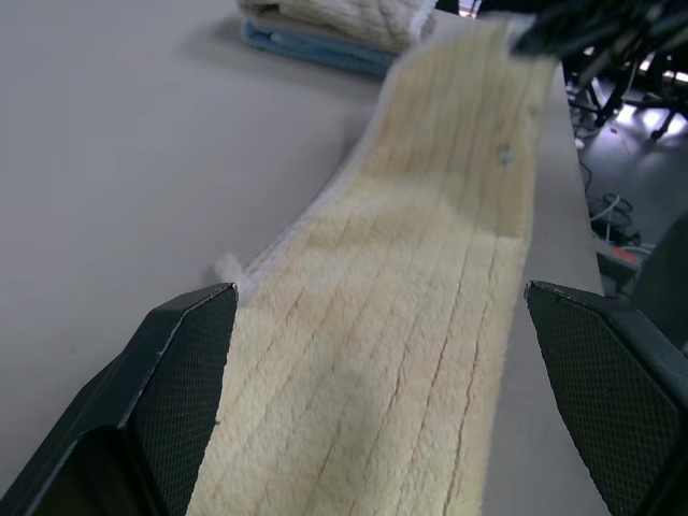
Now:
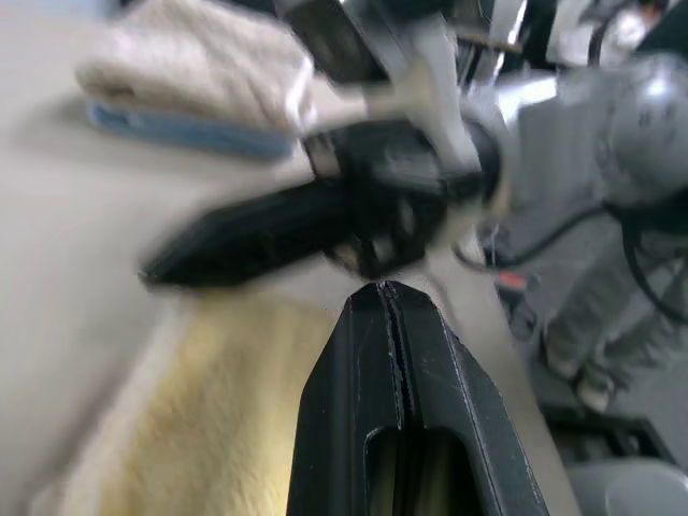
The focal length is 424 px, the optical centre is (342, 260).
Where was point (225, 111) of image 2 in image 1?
[355, 27]
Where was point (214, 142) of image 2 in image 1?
[341, 58]
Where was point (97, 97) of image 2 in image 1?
[249, 13]
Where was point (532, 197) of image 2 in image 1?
moved
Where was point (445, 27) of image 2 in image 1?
out of view
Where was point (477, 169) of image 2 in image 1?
moved
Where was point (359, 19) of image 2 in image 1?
out of view
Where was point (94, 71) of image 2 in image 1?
out of view
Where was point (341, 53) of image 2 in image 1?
out of view
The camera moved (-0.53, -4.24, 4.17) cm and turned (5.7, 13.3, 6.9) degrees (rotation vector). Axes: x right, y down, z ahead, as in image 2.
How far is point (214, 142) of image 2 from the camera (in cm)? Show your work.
Same point in image 1: (341, 58)
Lens distortion: small
Without the rotation = (341, 58) rotated by (-5.7, -13.3, -6.9) degrees = (221, 109)
Shift in y = 109 − 142 = -33 px
Pixels from centre = 109 − 260 = -151 px
Depth = (focal length × move down − pixels from centre × move ahead) / shift = (424 × (-4.24) − (-151) × 4.17) / (-33) = (-1797.76 − (-629.67)) / (-33) = -1168.09 / (-33) = 35.4 cm
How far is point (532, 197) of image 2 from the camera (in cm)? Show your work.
Same point in image 1: it moved, so can't triangulate
Depth ≈ 18.9 cm
